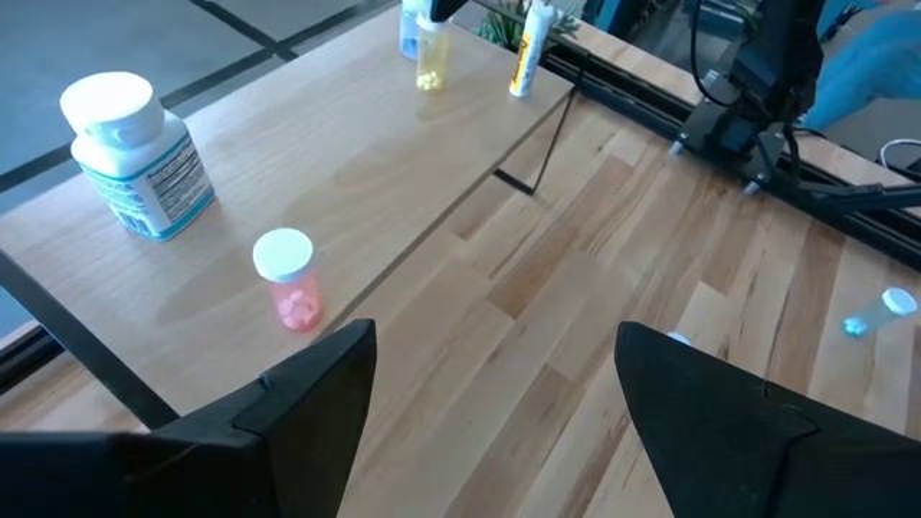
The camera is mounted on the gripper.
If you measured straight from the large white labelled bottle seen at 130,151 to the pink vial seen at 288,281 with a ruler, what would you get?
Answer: About 10.8 cm
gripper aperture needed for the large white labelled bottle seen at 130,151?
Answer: About 5.5 cm
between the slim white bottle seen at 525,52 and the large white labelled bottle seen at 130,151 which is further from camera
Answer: The slim white bottle
